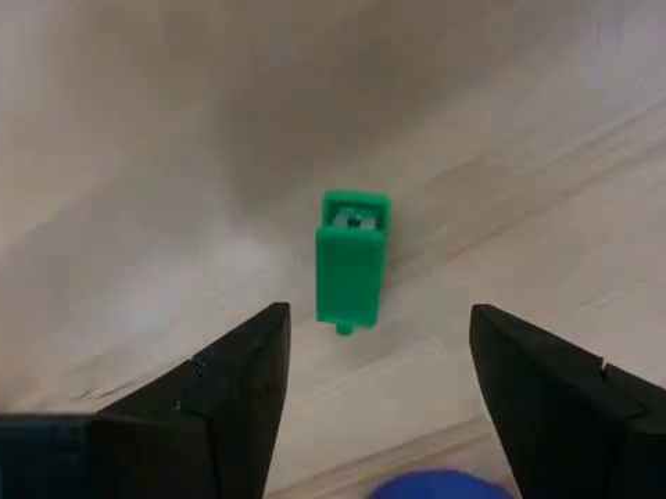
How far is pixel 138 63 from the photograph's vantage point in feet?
0.422

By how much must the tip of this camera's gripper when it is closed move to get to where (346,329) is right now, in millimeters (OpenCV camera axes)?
(-8, 4, 27)

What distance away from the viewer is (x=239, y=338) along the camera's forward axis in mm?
83

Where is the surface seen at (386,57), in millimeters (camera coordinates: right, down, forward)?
(14, -52, 121)

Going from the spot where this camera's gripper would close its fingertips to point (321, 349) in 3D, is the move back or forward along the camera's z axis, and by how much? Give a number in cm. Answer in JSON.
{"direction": "forward", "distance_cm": 4.2}

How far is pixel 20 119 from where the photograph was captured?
0.138m

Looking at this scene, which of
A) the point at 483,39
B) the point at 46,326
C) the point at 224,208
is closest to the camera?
the point at 483,39

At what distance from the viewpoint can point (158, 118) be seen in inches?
5.23

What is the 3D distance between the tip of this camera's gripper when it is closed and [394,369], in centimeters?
4.7

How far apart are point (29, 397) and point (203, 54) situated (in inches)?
5.69

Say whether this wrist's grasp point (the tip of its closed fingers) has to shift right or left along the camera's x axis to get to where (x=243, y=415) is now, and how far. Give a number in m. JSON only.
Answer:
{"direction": "left", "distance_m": 0.026}

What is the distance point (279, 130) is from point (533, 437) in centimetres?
9.9

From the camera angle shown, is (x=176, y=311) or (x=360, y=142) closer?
(x=360, y=142)

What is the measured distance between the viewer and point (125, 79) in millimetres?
130

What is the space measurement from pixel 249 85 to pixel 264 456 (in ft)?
0.315

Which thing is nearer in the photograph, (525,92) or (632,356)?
(525,92)

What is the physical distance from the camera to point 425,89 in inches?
4.81

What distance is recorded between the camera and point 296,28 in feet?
0.398

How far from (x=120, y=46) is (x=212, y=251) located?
65 millimetres

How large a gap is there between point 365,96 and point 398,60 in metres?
0.013

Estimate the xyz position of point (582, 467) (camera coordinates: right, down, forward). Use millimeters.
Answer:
(37, 32, 65)

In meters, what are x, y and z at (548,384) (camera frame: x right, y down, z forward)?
(0.036, 0.022, 0.073)

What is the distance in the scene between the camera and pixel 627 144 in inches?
4.75

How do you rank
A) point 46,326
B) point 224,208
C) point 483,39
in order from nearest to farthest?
point 483,39
point 224,208
point 46,326

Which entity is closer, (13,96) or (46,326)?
(13,96)

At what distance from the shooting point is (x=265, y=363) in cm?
8.3

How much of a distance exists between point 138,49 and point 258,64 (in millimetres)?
35
